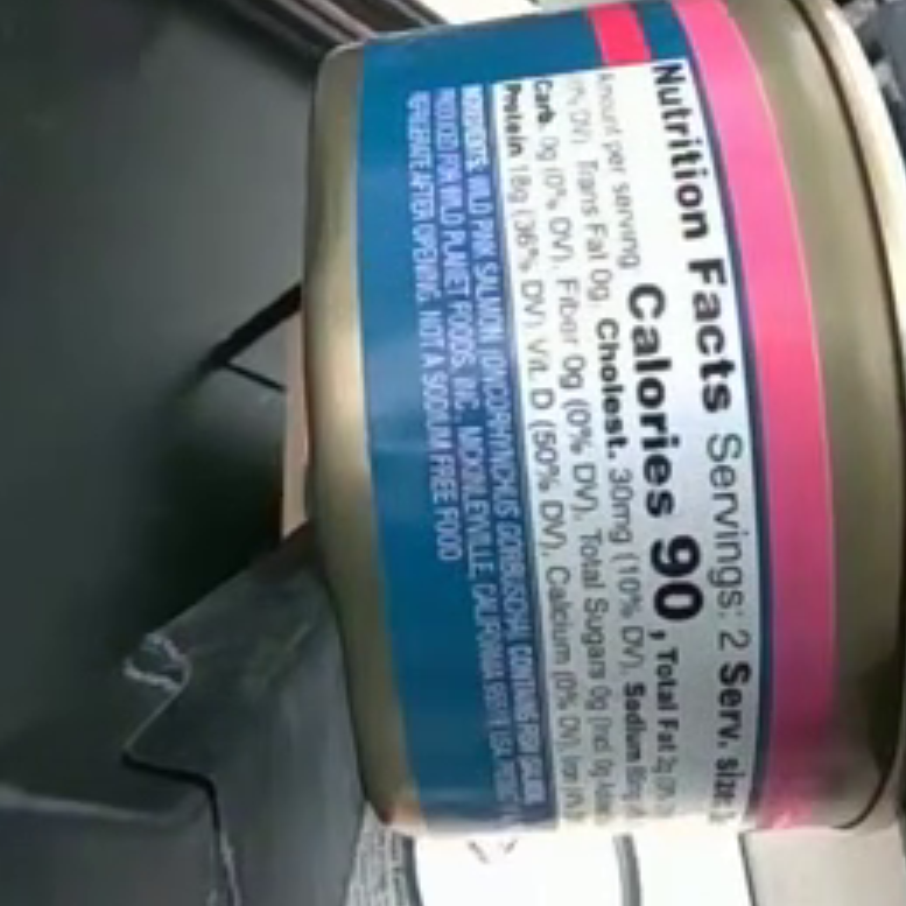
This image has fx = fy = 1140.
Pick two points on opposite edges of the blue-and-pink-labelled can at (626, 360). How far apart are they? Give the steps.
True size ~ 6.7 cm
Opposite edges: (619, 4), (636, 826)
Size in the image = sqrt((636 - 619)**2 + (826 - 4)**2) = 822 px
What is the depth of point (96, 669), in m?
0.31
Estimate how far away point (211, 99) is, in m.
0.46
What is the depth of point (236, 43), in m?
0.48
